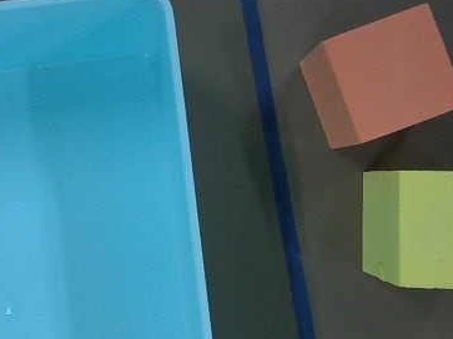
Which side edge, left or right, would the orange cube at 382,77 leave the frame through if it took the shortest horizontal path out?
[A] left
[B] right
B
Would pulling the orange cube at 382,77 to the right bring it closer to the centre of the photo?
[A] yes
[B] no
B
